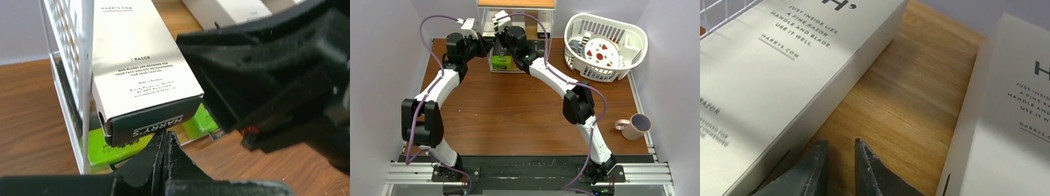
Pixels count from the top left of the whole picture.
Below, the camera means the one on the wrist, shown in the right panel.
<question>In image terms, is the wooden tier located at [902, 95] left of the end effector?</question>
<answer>no</answer>
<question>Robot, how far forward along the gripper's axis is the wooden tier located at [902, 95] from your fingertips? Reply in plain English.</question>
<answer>Something like 4.3 cm.</answer>
